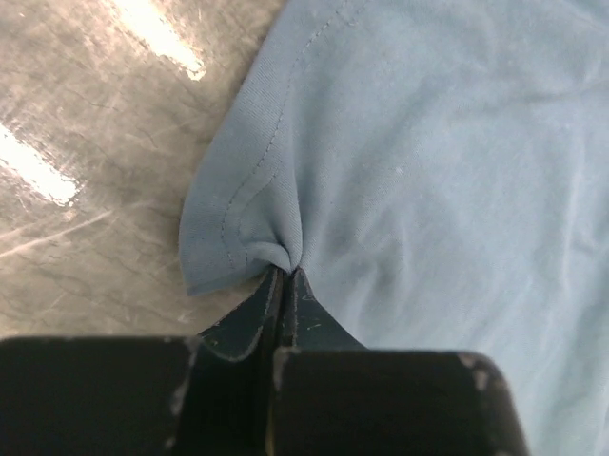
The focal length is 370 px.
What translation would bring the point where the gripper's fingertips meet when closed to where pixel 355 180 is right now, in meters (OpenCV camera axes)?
(0.027, -0.038, 0.003)

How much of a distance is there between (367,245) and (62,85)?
12.3 cm

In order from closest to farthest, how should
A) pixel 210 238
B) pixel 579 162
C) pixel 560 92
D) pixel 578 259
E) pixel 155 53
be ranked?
pixel 155 53 → pixel 210 238 → pixel 560 92 → pixel 579 162 → pixel 578 259

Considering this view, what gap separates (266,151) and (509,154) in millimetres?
124

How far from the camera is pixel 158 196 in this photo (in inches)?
4.93

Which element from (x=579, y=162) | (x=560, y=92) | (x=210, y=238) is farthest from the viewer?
(x=579, y=162)

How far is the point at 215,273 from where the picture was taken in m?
0.140

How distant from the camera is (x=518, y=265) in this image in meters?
0.209

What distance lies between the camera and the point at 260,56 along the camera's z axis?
0.123 metres

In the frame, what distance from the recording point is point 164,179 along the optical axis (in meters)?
0.124

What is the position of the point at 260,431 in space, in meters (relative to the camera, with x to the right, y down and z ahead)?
(-0.008, 0.037, 0.068)

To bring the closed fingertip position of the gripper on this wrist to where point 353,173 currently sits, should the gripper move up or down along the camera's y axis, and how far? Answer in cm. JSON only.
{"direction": "up", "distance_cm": 4.1}

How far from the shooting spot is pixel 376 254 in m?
0.166

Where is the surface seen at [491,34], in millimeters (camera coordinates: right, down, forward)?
(79, -82, 154)

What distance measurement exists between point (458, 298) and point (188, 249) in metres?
0.142

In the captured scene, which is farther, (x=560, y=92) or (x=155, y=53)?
(x=560, y=92)

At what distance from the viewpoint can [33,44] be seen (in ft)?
0.330

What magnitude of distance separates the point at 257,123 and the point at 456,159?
95mm

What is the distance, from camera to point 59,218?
0.381ft

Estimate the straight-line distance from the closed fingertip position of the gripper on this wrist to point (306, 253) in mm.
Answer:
12

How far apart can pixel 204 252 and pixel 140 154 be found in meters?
0.040

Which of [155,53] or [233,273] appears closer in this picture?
[155,53]

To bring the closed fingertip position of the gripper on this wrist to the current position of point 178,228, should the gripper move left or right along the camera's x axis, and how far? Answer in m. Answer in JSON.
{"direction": "left", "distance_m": 0.038}

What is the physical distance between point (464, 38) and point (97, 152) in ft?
0.477

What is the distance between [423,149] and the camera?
0.160 meters

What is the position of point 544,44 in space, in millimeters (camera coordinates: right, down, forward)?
(109, -84, 166)

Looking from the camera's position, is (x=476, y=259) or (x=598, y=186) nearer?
(x=476, y=259)
